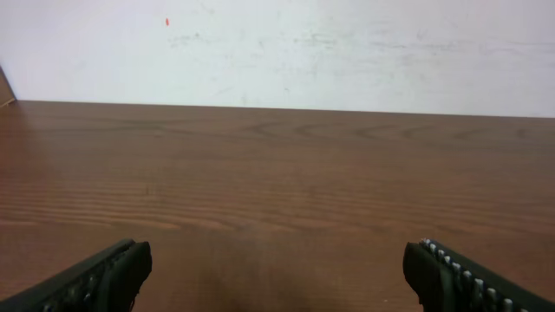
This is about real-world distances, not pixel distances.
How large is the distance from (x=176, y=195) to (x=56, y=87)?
1.442 feet

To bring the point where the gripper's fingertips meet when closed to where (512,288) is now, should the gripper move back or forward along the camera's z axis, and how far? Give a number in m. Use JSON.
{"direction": "back", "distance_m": 0.033}

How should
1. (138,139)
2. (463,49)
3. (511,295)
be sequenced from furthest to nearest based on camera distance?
(463,49) > (138,139) > (511,295)

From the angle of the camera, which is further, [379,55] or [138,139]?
[379,55]

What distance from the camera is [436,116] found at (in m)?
0.619

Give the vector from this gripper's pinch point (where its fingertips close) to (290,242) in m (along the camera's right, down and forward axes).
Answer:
(0.012, 0.060, 0.213)

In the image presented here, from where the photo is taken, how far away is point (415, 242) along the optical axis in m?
0.315

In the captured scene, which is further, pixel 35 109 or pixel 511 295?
pixel 35 109

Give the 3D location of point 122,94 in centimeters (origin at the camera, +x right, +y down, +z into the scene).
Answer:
(-33.0, -13.2, 58.9)

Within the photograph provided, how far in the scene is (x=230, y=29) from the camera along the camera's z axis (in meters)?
0.527

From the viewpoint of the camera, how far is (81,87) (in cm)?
58.2

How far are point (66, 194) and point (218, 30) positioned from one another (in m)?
0.368

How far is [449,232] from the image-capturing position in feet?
1.080

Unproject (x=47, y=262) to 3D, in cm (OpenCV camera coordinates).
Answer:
(-22.8, 10.4, 27.3)

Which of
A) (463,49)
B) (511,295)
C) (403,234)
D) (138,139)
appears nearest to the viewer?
(511,295)

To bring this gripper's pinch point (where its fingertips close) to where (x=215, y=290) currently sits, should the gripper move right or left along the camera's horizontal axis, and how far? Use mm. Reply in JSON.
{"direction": "left", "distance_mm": 58}

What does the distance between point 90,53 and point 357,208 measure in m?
0.572

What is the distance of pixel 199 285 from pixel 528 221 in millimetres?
400

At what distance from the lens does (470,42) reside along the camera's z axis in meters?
0.546

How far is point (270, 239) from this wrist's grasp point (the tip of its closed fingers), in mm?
223

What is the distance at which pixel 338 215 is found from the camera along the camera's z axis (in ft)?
1.136

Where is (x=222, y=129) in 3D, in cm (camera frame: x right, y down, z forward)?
(-10.6, -5.0, 52.1)

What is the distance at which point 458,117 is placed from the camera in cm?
61.9

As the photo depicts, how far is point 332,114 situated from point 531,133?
1.321 ft

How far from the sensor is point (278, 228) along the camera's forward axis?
1.064ft

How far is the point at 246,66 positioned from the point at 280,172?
261 mm

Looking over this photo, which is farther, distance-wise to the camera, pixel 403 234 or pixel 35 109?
pixel 35 109
